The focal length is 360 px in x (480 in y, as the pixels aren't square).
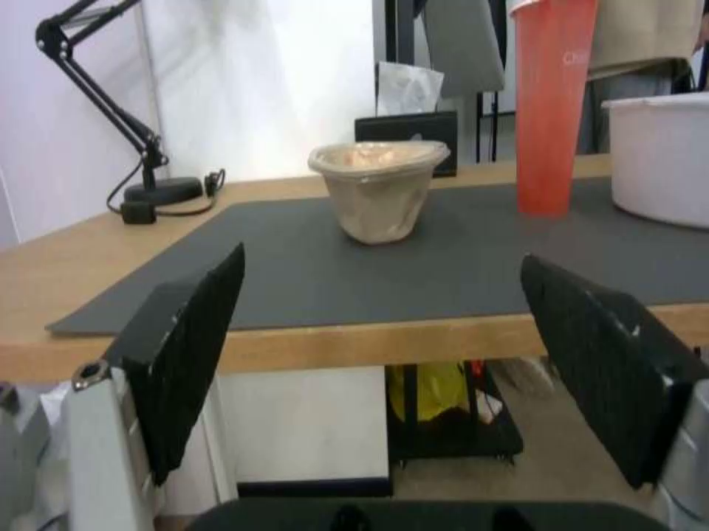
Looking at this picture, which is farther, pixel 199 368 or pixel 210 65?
pixel 210 65

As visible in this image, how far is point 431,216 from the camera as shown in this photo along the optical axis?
454 mm

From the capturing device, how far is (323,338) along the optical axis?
0.802ft

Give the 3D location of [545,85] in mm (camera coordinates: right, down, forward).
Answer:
(202, -142, 374)

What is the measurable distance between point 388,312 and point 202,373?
0.553 feet

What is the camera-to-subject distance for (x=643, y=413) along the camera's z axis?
0.077 meters

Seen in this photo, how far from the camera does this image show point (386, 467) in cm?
109.8

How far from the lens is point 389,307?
0.845 feet

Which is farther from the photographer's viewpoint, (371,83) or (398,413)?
(398,413)

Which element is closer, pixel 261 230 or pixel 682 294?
pixel 682 294

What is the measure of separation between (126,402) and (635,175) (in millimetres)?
466

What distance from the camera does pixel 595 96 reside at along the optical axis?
115.7 centimetres

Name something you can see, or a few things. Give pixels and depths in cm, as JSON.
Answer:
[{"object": "beige bowl", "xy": [377, 187], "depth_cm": 32.5}]

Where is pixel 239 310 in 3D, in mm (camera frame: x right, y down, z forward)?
(-88, 26, 273)

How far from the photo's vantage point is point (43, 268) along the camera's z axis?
0.403 metres

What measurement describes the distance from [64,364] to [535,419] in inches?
55.83

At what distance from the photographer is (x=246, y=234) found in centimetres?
45.1

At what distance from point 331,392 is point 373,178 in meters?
0.817
